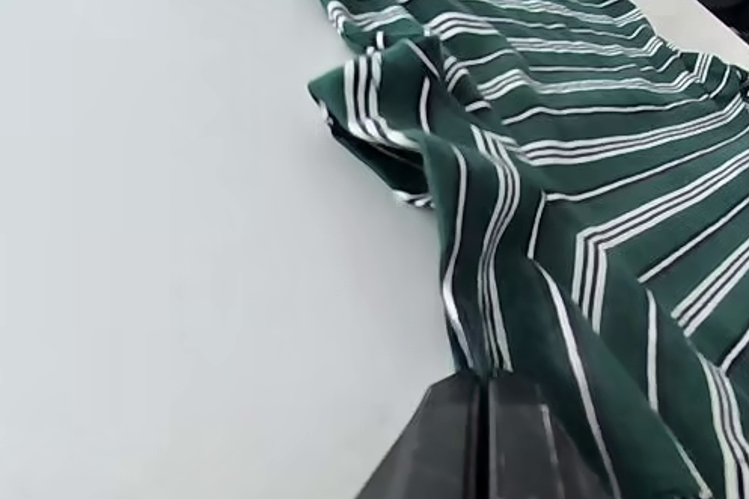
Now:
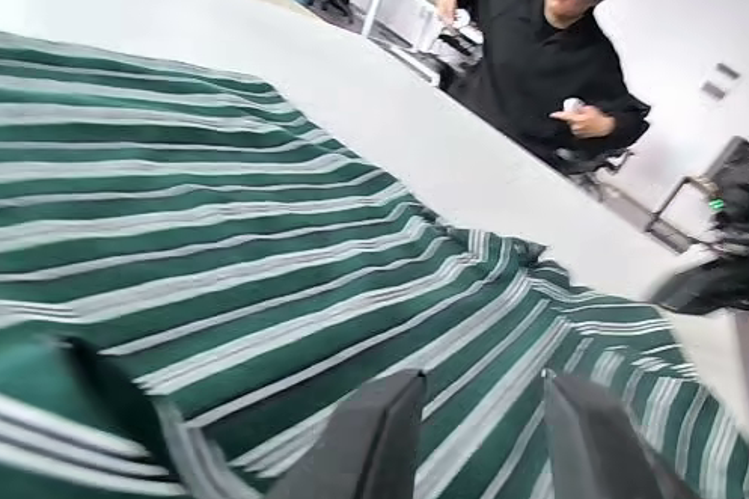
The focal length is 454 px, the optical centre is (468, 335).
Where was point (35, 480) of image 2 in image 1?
moved
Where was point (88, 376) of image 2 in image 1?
moved
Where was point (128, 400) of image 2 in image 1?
moved
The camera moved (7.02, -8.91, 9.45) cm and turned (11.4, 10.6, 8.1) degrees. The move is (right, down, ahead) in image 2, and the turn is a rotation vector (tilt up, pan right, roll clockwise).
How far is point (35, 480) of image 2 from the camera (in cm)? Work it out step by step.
Match in image 1: it moved, so can't triangulate
Estimated depth ≈ 8.7 cm
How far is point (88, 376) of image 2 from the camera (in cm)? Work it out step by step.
Match in image 1: it moved, so can't triangulate
Estimated depth ≈ 10.4 cm
